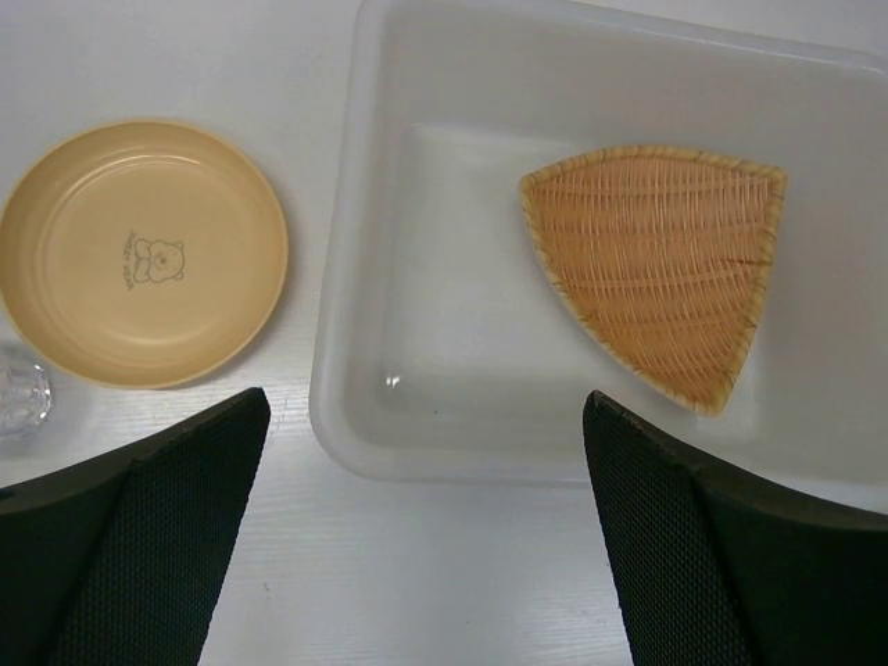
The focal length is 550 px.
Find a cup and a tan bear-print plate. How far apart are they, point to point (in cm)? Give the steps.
Cup: pixel (21, 393), depth ≈ 38.2 cm
Tan bear-print plate: pixel (143, 271), depth ≈ 40.4 cm
Gap across the image ≈ 11.6 cm
Depth gap = 40.4 − 38.2 = 2.2 cm
Total distance = √(gap across the image² + depth gap²) = √(11.6² + 2.2²) = 11.8 cm
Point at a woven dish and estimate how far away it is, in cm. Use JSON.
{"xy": [659, 264], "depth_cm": 43.1}
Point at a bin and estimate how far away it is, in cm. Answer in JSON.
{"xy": [350, 278], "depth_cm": 31.5}
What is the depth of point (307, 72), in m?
0.444
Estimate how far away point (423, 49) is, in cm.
37.2
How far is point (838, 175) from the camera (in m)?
0.407
